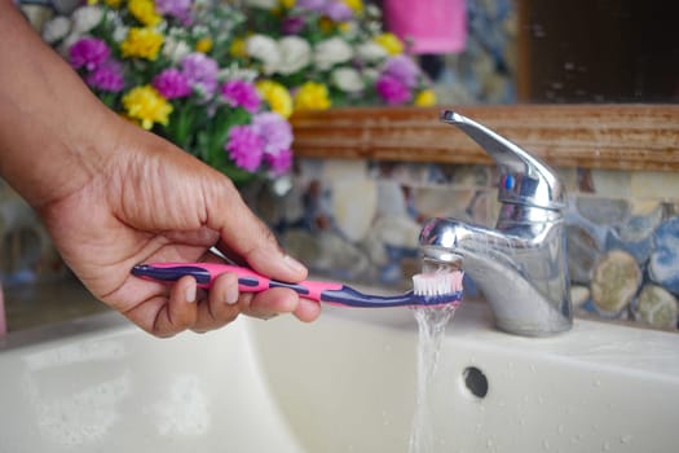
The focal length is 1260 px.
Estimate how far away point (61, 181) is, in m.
0.738
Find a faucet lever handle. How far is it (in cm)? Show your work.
Location: (514, 167)
Opposite edges: (444, 110), (560, 209)
Size in the image = sqrt((560 - 444)^2 + (209 - 110)^2) = 153 px
Physical size: about 8.8 cm
Distance from the camera = focal length * physical size / size in the image = 1260 * 8.8 / 153 = 72.5 cm
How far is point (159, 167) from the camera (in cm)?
75.4
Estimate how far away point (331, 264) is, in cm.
96.0
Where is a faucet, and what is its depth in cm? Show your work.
Location: (512, 242)
Opposite edges: (481, 126), (536, 335)
Size in the image = sqrt((536 - 481)^2 + (335 - 126)^2) = 216 px
Physical size: about 12.6 cm
Distance from the camera = focal length * physical size / size in the image = 1260 * 12.6 / 216 = 73.5 cm
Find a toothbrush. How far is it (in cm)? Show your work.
Location: (313, 289)
Opposite edges: (132, 271), (461, 297)
Size in the image = sqrt((461 - 132)^2 + (297 - 271)^2) = 330 px
Physical size: about 18.9 cm
Distance from the camera = focal length * physical size / size in the image = 1260 * 18.9 / 330 = 72.2 cm
